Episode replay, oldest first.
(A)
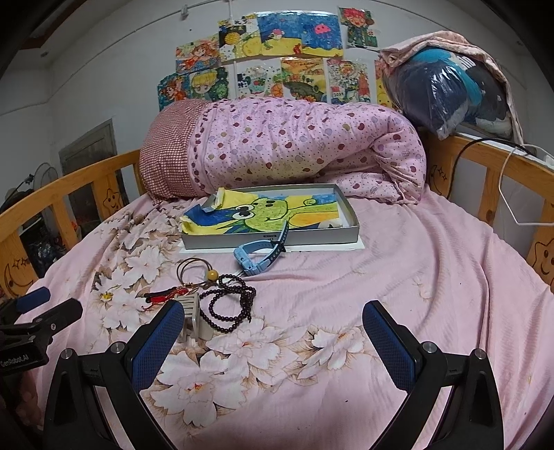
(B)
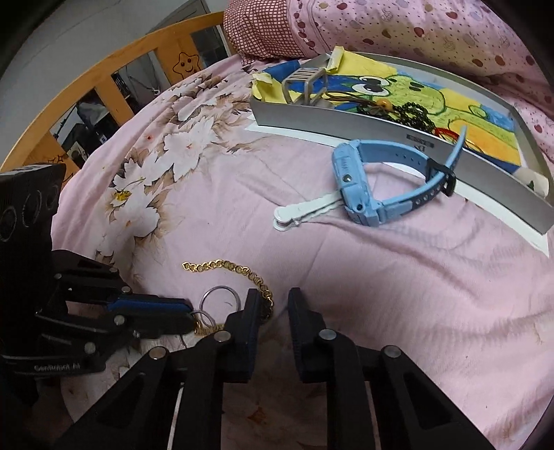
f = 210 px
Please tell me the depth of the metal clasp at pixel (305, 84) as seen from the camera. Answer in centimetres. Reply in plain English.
Approximately 16.2 centimeters.

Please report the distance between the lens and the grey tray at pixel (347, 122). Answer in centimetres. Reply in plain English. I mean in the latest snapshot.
Roughly 15.1 centimeters.

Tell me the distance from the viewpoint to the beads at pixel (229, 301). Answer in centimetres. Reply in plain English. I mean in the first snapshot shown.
I'd say 28.3 centimeters.

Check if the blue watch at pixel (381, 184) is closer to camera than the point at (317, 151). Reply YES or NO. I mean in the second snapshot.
YES

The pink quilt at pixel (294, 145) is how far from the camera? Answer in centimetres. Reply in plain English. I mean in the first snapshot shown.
Roughly 49.8 centimeters.

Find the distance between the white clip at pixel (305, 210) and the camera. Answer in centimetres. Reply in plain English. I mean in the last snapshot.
The white clip at pixel (305, 210) sits about 13.9 centimeters away.

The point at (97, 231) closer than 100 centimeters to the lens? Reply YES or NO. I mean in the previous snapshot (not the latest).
YES

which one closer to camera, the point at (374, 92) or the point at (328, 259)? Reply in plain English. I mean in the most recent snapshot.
The point at (328, 259) is closest.

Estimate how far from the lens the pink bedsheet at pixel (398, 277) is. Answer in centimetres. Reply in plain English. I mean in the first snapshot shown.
It's roughly 26.7 centimeters from the lens.

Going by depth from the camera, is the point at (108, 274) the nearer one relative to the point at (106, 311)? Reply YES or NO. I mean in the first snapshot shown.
NO

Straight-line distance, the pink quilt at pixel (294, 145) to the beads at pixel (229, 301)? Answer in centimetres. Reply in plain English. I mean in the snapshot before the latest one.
roughly 40.6 centimeters

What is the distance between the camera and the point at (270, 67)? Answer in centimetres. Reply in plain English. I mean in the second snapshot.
Roughly 20.7 centimeters.

